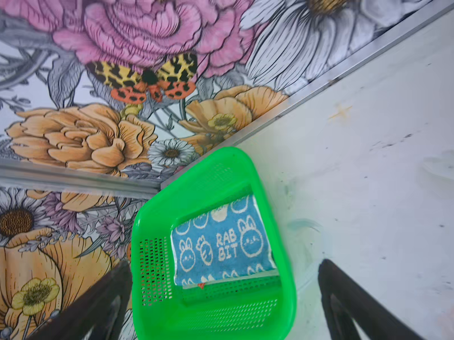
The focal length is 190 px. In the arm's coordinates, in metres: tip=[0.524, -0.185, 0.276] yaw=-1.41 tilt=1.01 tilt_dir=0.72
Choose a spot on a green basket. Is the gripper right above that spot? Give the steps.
Green basket: at (246, 308)
Going straight down, the gripper lands at: (335, 246)
Offset right in the picture ≈ -0.147 m
Offset up in the picture ≈ -0.094 m
Picture right, in the arm's axes = (cos(yaw), sin(yaw)) = (cos(-1.41), sin(-1.41)) = (0.160, -0.987)
Picture up, in the arm's axes = (-sin(yaw), cos(yaw)) = (0.987, 0.160)
Move = offset right × picture right + offset up × picture up = -0.147 × (0.160, -0.987) + (-0.094) × (0.987, 0.160) = (-0.116, 0.130) m
Target = tip + move = (0.524, -0.185) + (-0.116, 0.130) = (0.408, -0.055) m
Length of the move = √((-0.116)² + 0.130²) = 0.174 m
Lined up (within 0.02 m)? 0.174 ≥ 0.02, so no
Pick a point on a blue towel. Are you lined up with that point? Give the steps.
Blue towel: at (220, 243)
Going straight down, the gripper lands at: (335, 246)
Offset right in the picture ≈ -0.211 m
Offset up in the picture ≈ 0.001 m
Picture right, in the arm's axes = (cos(yaw), sin(yaw)) = (cos(-1.41), sin(-1.41)) = (0.160, -0.987)
Picture up, in the arm's axes = (-sin(yaw), cos(yaw)) = (0.987, 0.160)
Move = offset right × picture right + offset up × picture up = -0.211 × (0.160, -0.987) + 0.001 × (0.987, 0.160) = (-0.033, 0.208) m
Target = tip + move = (0.524, -0.185) + (-0.033, 0.208) = (0.491, 0.023) m
Length of the move = √((-0.033)² + 0.208²) = 0.211 m
Lined up (within 0.02 m)? 0.211 ≥ 0.02, so no
